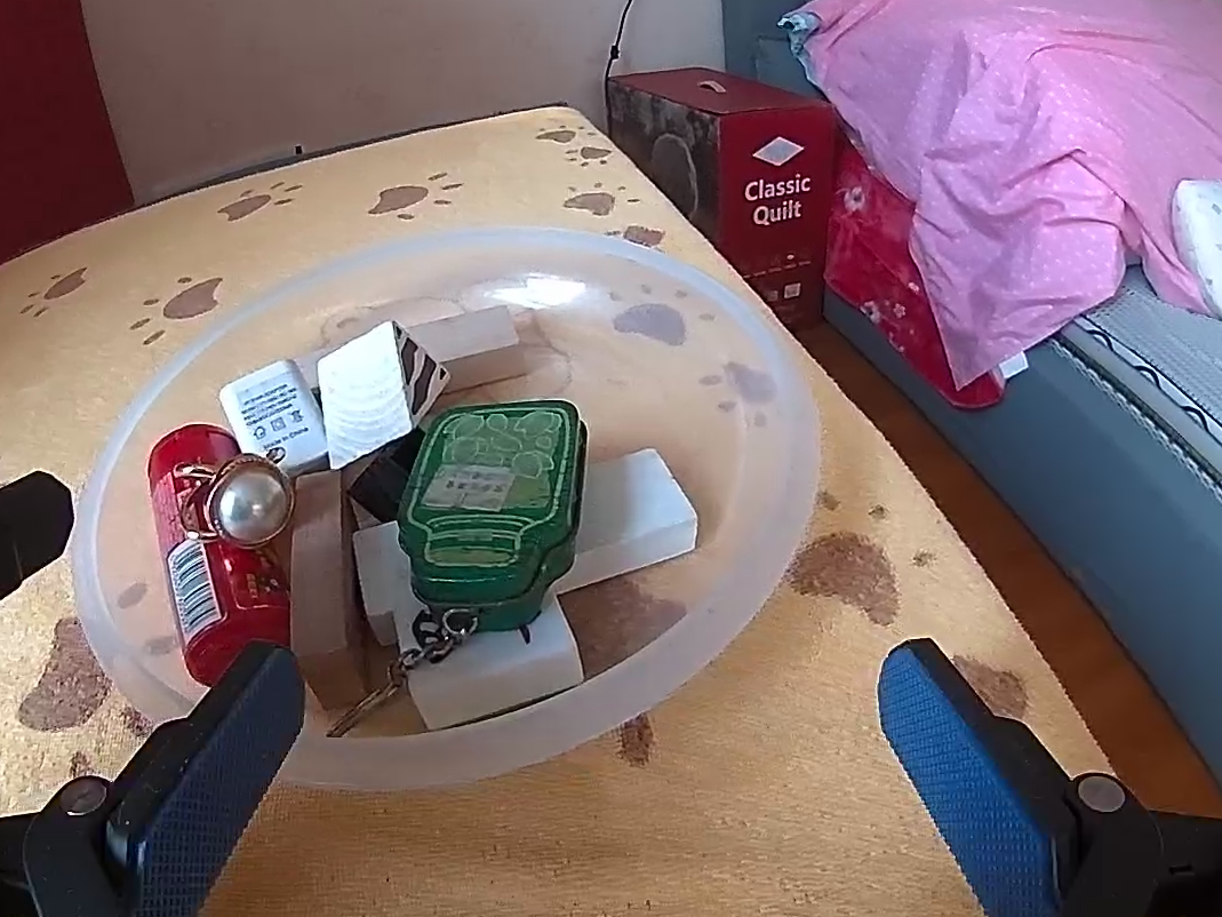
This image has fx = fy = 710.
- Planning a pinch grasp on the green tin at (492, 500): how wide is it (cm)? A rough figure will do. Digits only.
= 4
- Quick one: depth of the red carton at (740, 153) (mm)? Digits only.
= 1230
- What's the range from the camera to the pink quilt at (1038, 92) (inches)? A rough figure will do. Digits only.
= 32
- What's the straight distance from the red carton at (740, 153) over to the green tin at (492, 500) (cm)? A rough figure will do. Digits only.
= 124
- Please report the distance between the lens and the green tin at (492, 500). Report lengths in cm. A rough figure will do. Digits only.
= 16
